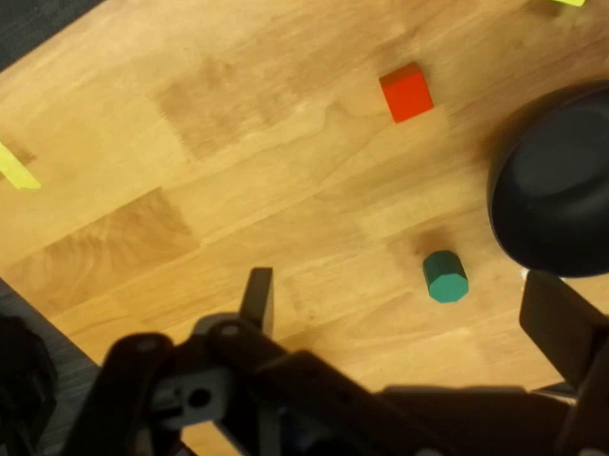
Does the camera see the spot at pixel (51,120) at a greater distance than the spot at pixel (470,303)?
no
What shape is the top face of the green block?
An octagon
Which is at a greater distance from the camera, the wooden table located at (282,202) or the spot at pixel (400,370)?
the spot at pixel (400,370)
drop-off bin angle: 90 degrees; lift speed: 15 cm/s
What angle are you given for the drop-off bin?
The drop-off bin angle is 90 degrees.
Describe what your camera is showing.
A red block, a green block and a black bowl sit on a light wooden surface, with black gripper parts in the foreground and bits of yellow tape near the edges.
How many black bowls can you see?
There is one black bowl.
